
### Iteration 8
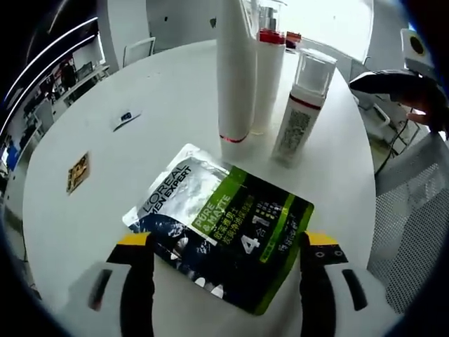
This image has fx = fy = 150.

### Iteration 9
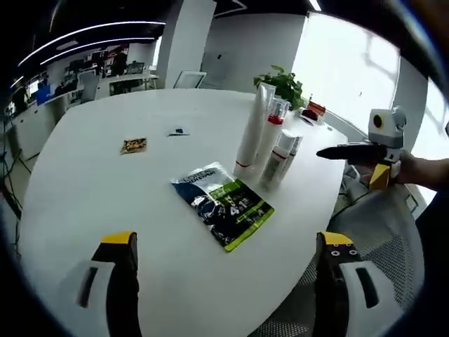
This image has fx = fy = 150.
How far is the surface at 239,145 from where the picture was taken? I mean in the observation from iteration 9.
About 16.5 inches
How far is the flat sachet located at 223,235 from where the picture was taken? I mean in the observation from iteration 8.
About 4.6 inches

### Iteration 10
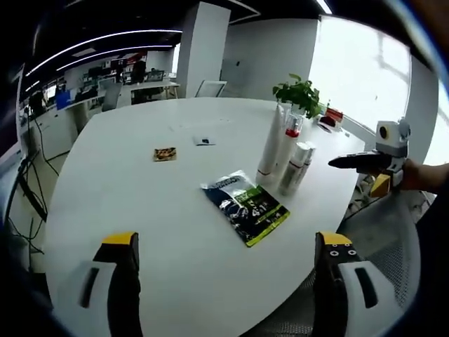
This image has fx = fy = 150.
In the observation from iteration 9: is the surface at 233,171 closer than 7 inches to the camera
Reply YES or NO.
NO

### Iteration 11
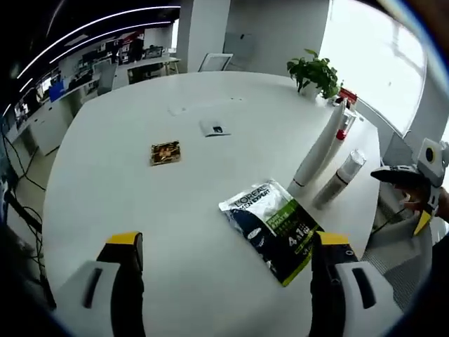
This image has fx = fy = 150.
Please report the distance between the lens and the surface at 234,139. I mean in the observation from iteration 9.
About 17.5 inches
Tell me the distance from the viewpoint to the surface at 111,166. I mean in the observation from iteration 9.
About 9.5 inches
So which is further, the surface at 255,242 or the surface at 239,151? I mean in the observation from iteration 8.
The surface at 239,151
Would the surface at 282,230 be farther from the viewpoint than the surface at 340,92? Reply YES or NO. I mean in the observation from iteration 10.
NO
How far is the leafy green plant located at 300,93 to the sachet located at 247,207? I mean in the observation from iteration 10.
About 36.7 inches
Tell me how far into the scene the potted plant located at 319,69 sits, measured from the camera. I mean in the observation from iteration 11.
About 24.5 inches
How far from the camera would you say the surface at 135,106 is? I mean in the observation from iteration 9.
About 21.4 inches
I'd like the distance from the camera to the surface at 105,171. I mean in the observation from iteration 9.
About 8.8 inches
